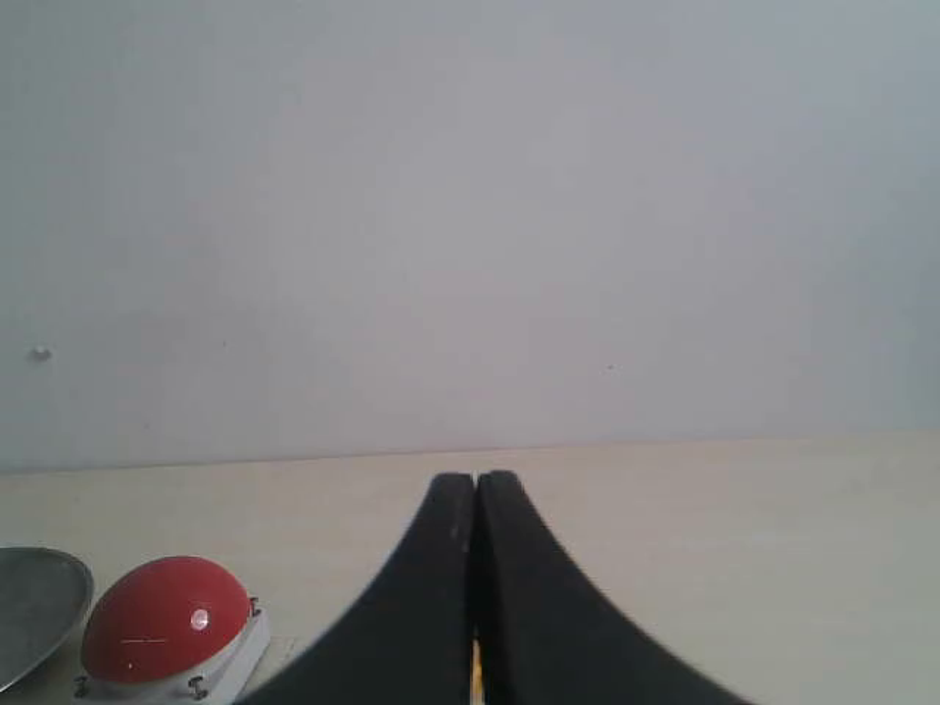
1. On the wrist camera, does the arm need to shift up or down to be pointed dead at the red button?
down
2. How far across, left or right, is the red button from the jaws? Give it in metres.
0.166 left
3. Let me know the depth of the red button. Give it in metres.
0.399
